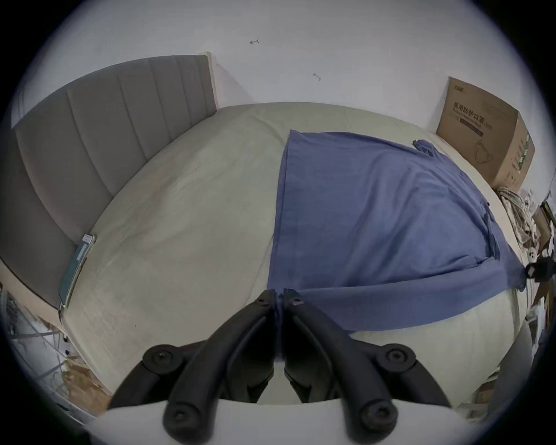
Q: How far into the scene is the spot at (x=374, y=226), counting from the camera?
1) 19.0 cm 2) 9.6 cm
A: 1) 19.0 cm
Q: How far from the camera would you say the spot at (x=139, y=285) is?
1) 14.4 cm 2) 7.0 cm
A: 1) 14.4 cm
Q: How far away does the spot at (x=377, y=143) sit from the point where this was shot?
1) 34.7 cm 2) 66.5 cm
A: 1) 34.7 cm
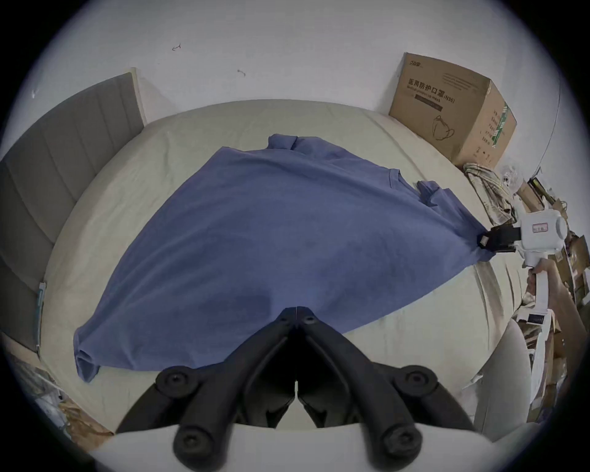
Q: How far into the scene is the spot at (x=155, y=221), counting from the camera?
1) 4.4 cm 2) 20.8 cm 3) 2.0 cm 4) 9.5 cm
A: 2) 20.8 cm
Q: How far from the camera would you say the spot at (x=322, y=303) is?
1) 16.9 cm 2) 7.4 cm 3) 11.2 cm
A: 1) 16.9 cm
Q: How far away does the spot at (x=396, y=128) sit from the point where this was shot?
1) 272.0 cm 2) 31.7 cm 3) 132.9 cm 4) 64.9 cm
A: 4) 64.9 cm
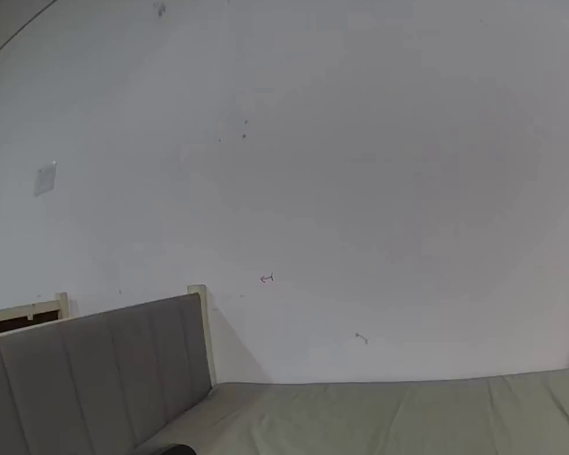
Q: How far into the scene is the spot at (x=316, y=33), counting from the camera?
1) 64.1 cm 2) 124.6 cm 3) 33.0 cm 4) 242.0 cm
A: 2) 124.6 cm
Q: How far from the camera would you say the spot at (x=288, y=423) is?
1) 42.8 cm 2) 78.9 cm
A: 2) 78.9 cm
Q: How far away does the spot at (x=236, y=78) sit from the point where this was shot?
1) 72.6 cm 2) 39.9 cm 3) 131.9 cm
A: 3) 131.9 cm
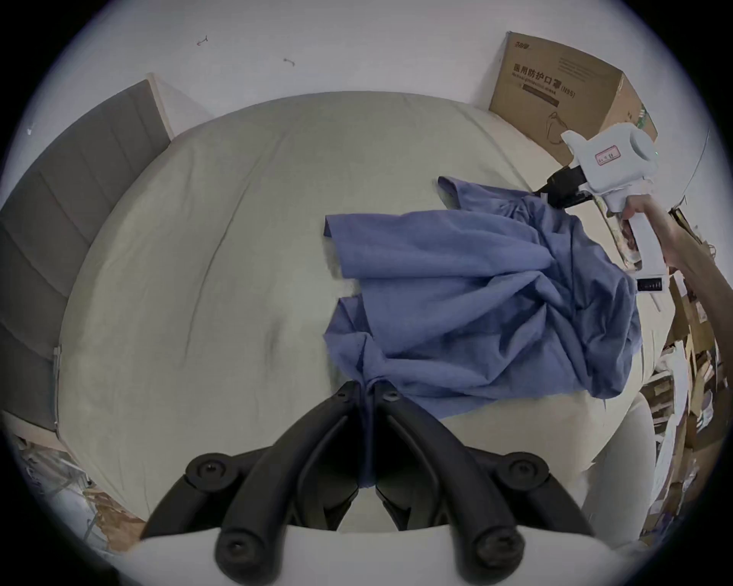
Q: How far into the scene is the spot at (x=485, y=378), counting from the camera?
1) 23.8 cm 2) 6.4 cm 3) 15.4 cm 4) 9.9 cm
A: 3) 15.4 cm
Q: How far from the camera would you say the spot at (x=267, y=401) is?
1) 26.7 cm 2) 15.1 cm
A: 2) 15.1 cm
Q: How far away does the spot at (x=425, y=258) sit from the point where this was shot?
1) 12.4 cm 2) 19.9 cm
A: 2) 19.9 cm
